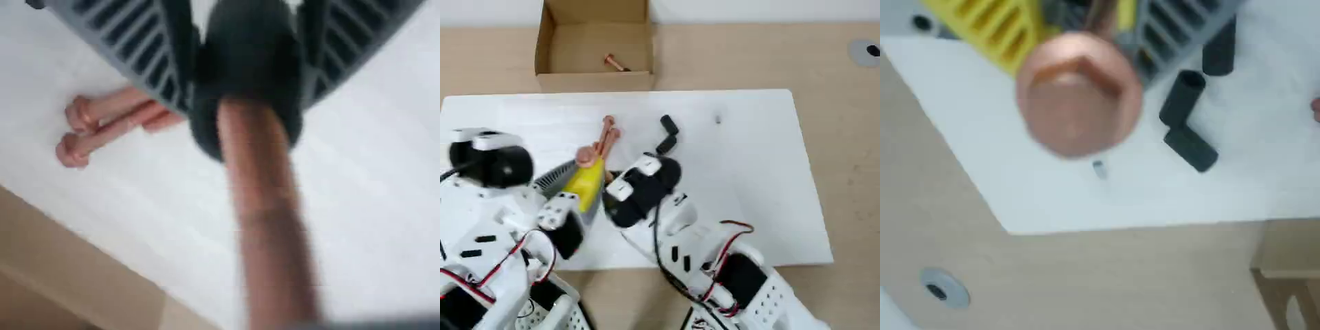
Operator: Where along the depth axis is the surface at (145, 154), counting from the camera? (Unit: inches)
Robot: 14.0
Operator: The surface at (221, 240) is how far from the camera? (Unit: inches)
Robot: 12.0
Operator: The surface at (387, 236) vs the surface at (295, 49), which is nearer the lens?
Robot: surface at (295, 49)
